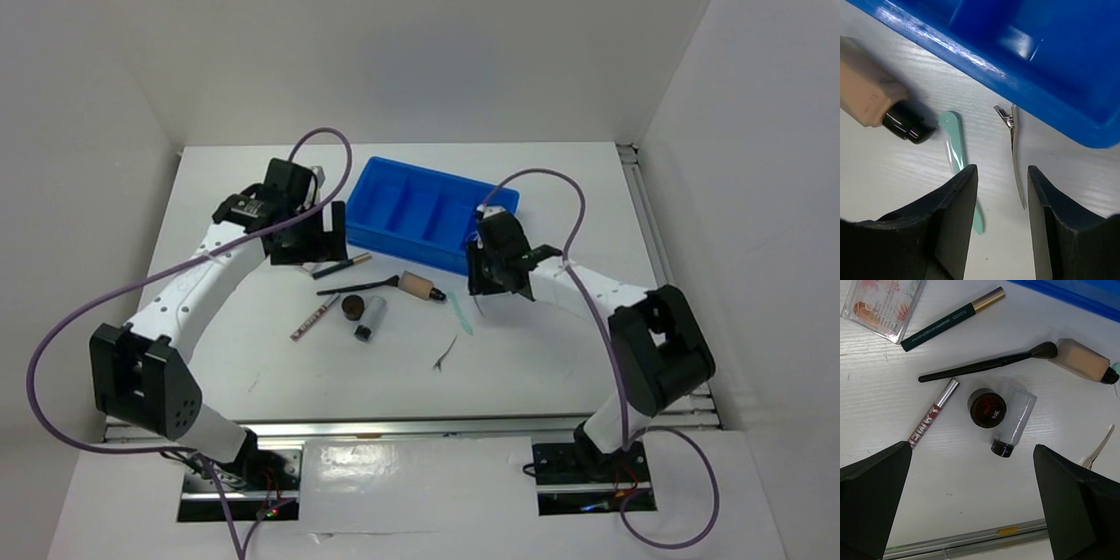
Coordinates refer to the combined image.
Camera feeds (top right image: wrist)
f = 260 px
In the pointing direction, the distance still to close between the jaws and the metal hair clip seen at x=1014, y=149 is 36 mm.
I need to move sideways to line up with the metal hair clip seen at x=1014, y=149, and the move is 8 mm right.
